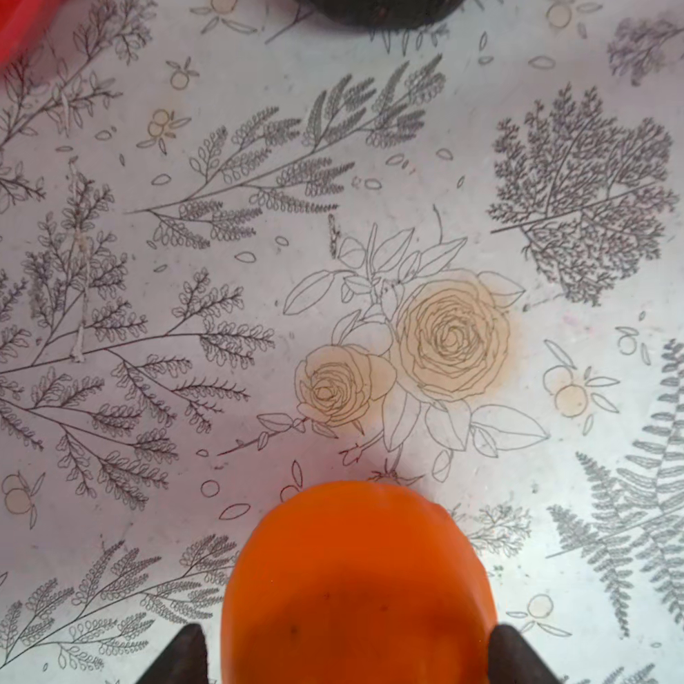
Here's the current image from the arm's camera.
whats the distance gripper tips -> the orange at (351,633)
4 mm
